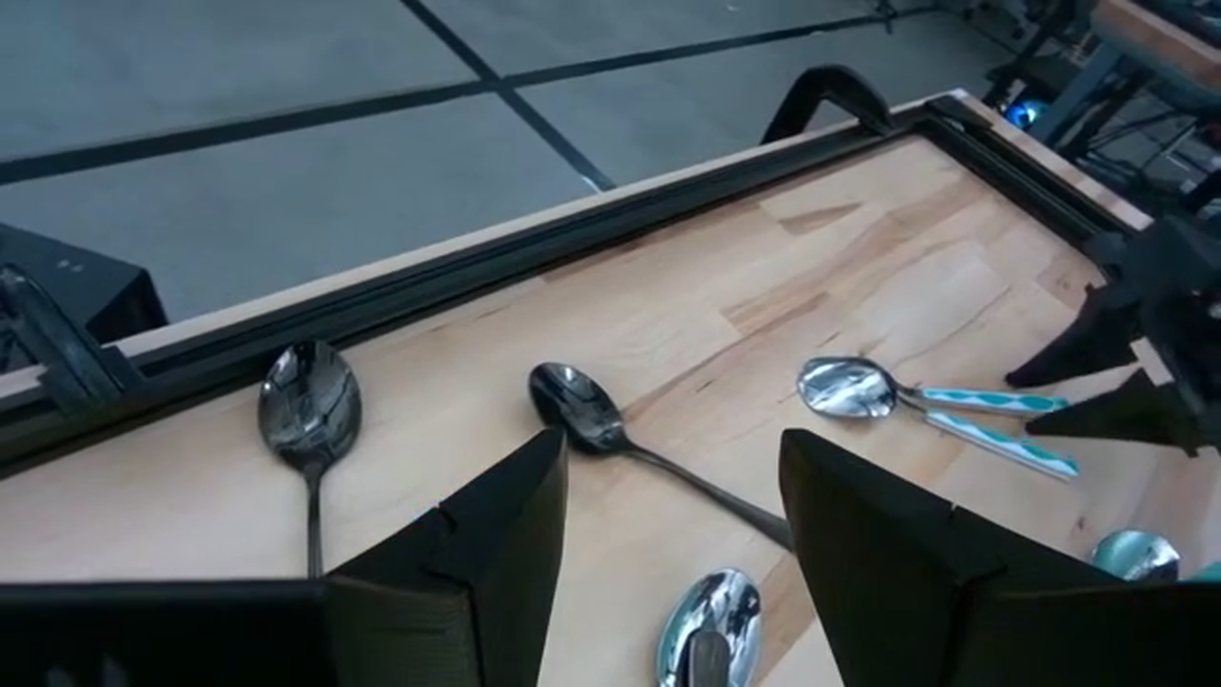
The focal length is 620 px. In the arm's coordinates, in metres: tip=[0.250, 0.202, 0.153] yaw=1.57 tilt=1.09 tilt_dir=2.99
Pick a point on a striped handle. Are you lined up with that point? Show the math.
Striped handle: pixel (1040, 458)
Spot straight below the gripper: (522, 680)
Offset right in the picture ≈ 0.304 m
Offset up in the picture ≈ 0.140 m
Picture right, in the arm's axes = (cos(yaw), sin(yaw)) = (cos(1.57), sin(1.57)) = (0.001, 1.000)
Picture up, in the arm's axes = (-sin(yaw), cos(yaw)) = (-1.000, 0.001)
Move = offset right × picture right + offset up × picture up = 0.304 × (0.001, 1.000) + 0.140 × (-1.000, 0.001) = (-0.140, 0.304) m
New position = tip + move = (0.250, 0.202) + (-0.140, 0.304) = (0.110, 0.506) m
Length of the move = √((-0.140)² + 0.304²) = 0.335 m
Lined up (within 0.02 m)? 0.335 ≥ 0.02, so no
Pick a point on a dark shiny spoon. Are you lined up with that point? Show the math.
Dark shiny spoon: pixel (575, 407)
Spot straight below the gripper: (522, 680)
Offset right in the picture ≈ 0.009 m
Offset up in the picture ≈ 0.109 m
Picture right, in the arm's axes = (cos(yaw), sin(yaw)) = (cos(1.57), sin(1.57)) = (0.001, 1.000)
Picture up, in the arm's axes = (-sin(yaw), cos(yaw)) = (-1.000, 0.001)
Move = offset right × picture right + offset up × picture up = 0.009 × (0.001, 1.000) + 0.109 × (-1.000, 0.001) = (-0.109, 0.009) m
New position = tip + move = (0.250, 0.202) + (-0.109, 0.009) = (0.141, 0.211) m
Length of the move = √((-0.109)² + 0.009²) = 0.109 m
Lined up (within 0.02 m)? 0.109 ≥ 0.02, so no
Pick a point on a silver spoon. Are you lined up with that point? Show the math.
Silver spoon: pixel (718, 607)
Spot straight below the gripper: (522, 680)
Offset right in the picture ≈ 0.072 m
Offset up in the picture ≈ 0.026 m
Picture right, in the arm's axes = (cos(yaw), sin(yaw)) = (cos(1.57), sin(1.57)) = (0.001, 1.000)
Picture up, in the arm's axes = (-sin(yaw), cos(yaw)) = (-1.000, 0.001)
Move = offset right × picture right + offset up × picture up = 0.072 × (0.001, 1.000) + 0.026 × (-1.000, 0.001) = (-0.026, 0.072) m
New position = tip + move = (0.250, 0.202) + (-0.026, 0.072) = (0.224, 0.274) m
Length of the move = √((-0.026)² + 0.072²) = 0.077 m
Lined up (within 0.02 m)? 0.077 ≥ 0.02, so no
